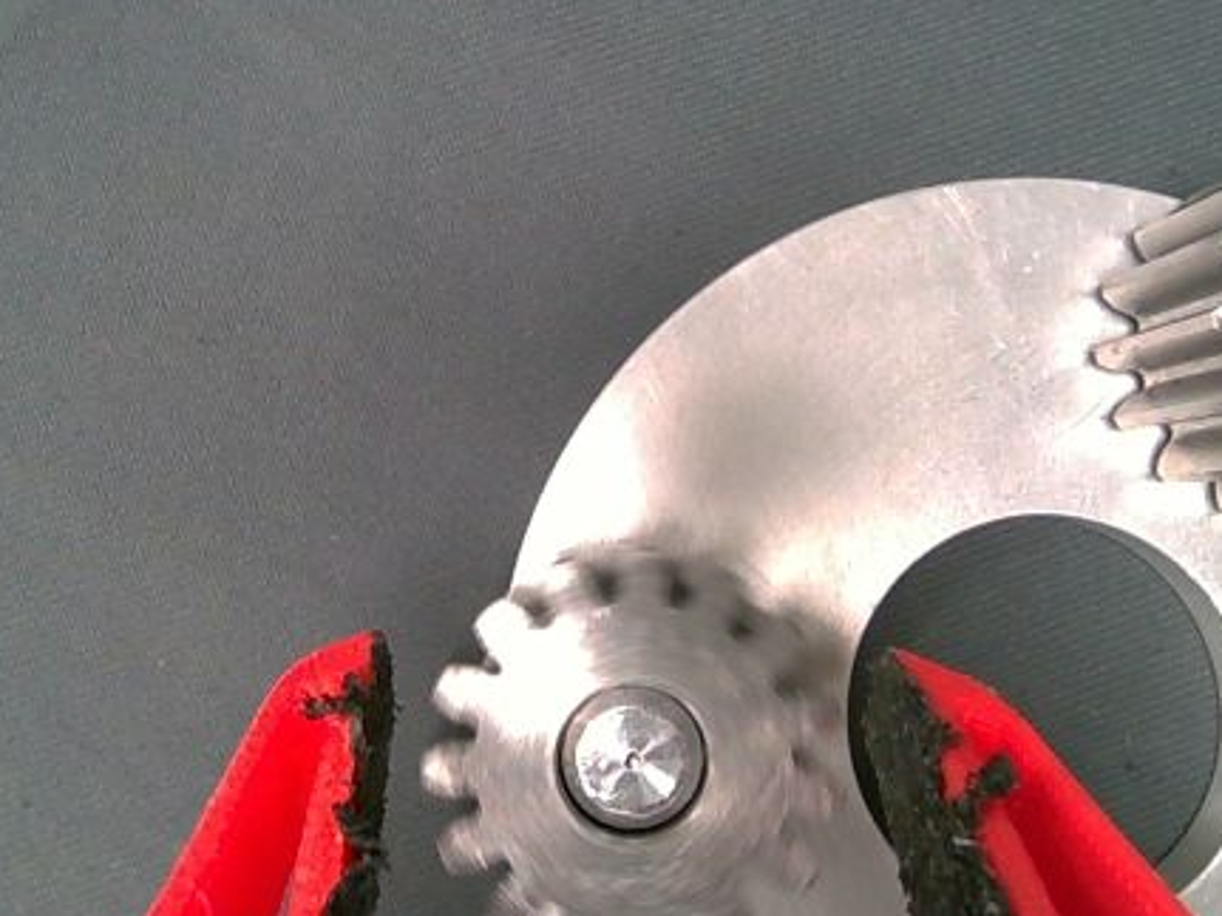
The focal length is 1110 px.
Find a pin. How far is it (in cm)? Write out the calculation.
Pixel: (628, 755)
Endpoints: (557, 761), (707, 761)
Span in the image = 707 − 557 = 150 px
Physical span ≈ 1.5 cm
Distance from the camera = focal length × physical span ÷ span in the image = 1110 × 1.5 ÷ 150 = 11.1 cm
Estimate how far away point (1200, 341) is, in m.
0.117
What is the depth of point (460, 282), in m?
0.147
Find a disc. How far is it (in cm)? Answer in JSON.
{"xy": [883, 406], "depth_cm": 13.7}
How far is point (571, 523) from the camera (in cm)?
13.6
